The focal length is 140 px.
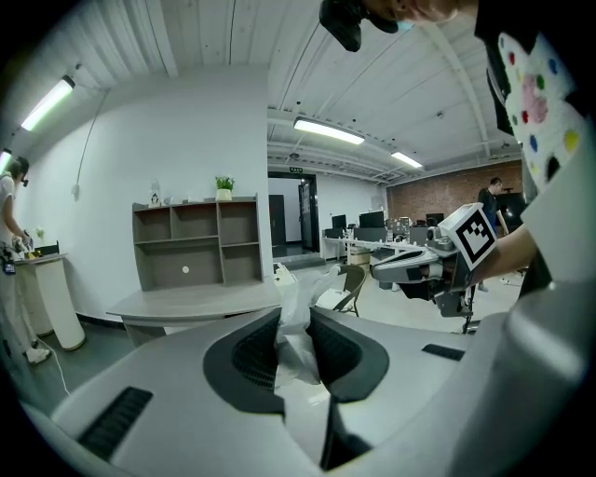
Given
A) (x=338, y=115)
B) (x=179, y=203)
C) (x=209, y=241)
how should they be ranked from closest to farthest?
(x=179, y=203) < (x=209, y=241) < (x=338, y=115)

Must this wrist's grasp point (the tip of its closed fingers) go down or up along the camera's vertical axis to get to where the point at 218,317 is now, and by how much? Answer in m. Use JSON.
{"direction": "down", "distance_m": 0.325}

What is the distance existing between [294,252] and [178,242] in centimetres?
380.8

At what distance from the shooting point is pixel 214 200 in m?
0.81

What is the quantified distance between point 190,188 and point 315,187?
3850mm

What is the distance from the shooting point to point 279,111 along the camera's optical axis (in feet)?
5.74

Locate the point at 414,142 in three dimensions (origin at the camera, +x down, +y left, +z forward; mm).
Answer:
(-2374, -2934, 2475)

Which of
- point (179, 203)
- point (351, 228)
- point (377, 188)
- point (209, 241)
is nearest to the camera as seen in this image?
point (179, 203)

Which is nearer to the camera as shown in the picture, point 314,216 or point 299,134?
point 299,134

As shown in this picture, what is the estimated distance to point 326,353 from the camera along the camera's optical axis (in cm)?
7.7

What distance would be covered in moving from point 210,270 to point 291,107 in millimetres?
2509

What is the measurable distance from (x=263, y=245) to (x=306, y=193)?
377.7cm

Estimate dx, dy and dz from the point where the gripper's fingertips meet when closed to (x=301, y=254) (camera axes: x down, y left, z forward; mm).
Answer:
(505, -121, 4266)

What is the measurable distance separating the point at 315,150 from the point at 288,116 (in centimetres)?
133.3

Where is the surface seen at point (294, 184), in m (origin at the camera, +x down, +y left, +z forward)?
(-1.757, 0.081, 4.545)

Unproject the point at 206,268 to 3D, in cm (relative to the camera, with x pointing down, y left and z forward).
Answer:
(22.9, 65.6, 89.8)

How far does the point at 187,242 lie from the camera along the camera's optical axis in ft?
2.76

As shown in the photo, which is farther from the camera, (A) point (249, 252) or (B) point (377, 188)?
(B) point (377, 188)

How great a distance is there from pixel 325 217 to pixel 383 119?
3.03 m

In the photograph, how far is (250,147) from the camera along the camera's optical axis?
0.97 metres

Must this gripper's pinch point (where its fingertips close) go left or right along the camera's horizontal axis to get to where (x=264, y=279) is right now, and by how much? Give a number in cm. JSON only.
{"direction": "left", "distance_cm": 24.0}

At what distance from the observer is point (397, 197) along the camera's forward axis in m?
4.88

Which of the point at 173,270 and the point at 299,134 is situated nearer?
the point at 173,270

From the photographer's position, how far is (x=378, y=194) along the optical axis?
516.5 centimetres

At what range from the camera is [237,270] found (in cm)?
98.0

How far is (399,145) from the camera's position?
2.77 m

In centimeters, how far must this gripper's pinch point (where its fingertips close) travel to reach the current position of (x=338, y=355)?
4.9
